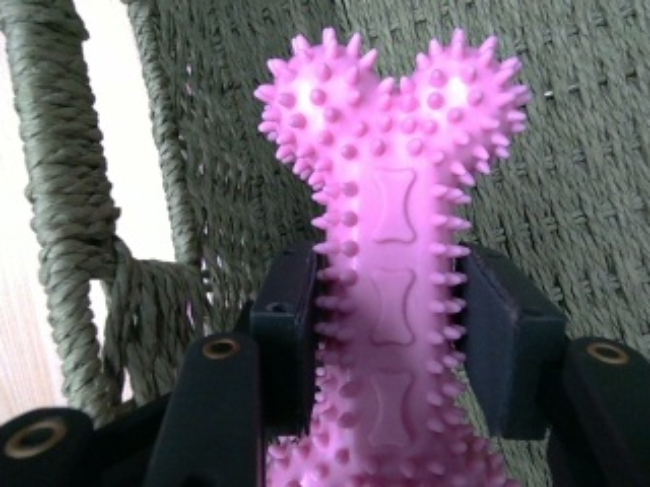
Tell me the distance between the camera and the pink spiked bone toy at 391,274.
Around 7.5 cm.

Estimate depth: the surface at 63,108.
Around 8.8 cm.

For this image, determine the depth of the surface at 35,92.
Around 8.5 cm.

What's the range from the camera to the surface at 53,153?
Around 8.4 cm.

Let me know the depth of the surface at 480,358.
Around 7.7 cm.

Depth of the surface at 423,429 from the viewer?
Around 7.4 cm.

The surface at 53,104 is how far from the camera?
Around 8.7 cm.

